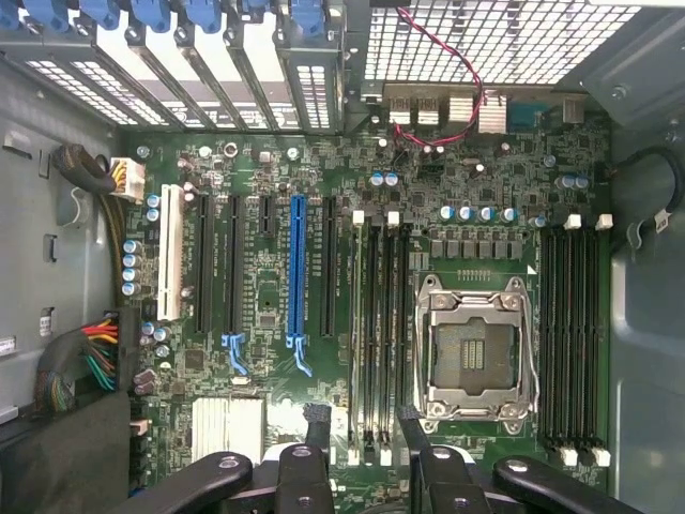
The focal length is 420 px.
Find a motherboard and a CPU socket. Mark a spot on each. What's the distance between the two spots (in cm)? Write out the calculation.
Motherboard: pixel (367, 273), depth ≈ 27.9 cm
CPU socket: pixel (474, 366), depth ≈ 27.6 cm
Offset in the image plane ≈ 9.3 cm
Depth offset = 27.9 - 27.6 = 0.3 cm
Distance = sqrt(offset in the image plane^2 + depth offset^2) = sqrt(9.3^2 + 0.3^2) = 9.3 cm
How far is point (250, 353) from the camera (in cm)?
28.0
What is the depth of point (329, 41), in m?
0.173
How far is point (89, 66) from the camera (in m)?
0.192
